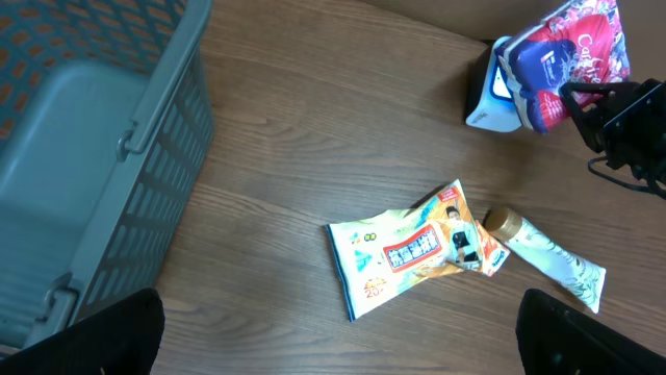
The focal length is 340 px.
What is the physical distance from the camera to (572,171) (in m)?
0.579

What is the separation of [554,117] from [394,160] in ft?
0.724

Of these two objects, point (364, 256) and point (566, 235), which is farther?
point (566, 235)

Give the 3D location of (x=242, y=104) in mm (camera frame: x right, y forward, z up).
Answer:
(-141, 520, 129)

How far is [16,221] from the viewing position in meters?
0.435

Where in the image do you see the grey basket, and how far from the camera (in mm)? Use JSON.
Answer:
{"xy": [83, 156], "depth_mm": 461}

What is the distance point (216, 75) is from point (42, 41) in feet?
0.685

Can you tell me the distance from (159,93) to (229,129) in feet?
0.905

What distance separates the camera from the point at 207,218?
1.583ft

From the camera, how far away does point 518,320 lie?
3.39 inches

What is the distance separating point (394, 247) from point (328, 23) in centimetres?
38.2

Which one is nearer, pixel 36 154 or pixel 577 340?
pixel 577 340

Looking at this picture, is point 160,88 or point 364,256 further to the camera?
point 364,256

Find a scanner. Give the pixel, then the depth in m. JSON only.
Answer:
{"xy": [481, 104], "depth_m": 0.511}

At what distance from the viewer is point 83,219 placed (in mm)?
447

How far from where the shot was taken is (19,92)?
0.425 meters

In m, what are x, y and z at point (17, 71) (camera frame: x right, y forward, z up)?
(-0.386, 0.408, 0.143)

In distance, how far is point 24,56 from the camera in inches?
16.00

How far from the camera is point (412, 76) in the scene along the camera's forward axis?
1.865ft
